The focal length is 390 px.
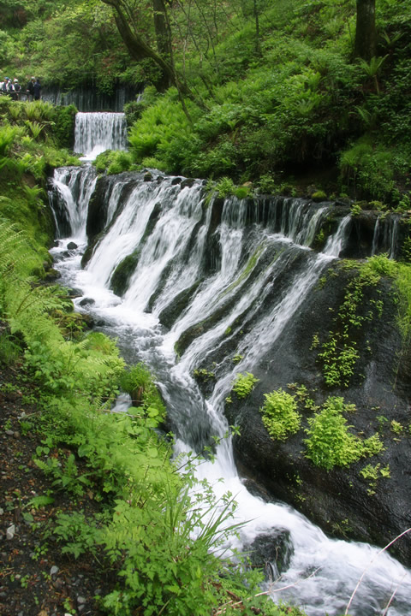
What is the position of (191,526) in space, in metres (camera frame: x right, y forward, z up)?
(-0.10, 2.87, -1.60)

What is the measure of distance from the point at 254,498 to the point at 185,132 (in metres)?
12.5

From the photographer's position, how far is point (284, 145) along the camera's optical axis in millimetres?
10008

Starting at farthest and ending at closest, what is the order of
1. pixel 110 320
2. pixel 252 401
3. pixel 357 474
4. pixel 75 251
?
1. pixel 75 251
2. pixel 110 320
3. pixel 252 401
4. pixel 357 474

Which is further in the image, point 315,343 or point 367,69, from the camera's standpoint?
point 367,69

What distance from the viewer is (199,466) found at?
18.2ft

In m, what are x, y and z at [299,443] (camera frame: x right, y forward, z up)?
(1.31, 5.47, -1.90)

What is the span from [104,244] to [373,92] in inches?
336

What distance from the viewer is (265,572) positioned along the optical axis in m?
4.35

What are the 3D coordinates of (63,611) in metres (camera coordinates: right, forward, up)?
(-0.86, 2.38, -1.85)

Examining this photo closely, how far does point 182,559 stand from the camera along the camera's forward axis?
253 cm

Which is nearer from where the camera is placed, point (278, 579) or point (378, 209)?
point (278, 579)

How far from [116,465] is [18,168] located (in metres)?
11.6

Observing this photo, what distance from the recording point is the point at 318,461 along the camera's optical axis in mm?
5203

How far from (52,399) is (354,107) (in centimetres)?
956

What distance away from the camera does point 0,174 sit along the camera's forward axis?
38.0ft

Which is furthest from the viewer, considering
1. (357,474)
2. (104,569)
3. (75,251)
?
(75,251)

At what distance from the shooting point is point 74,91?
72.4 feet

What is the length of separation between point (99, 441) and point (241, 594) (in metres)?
1.57

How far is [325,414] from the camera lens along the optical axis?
17.9 ft

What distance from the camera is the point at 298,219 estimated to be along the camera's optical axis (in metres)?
8.46

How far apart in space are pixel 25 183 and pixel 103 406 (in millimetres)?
11256

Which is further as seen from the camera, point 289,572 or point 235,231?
point 235,231
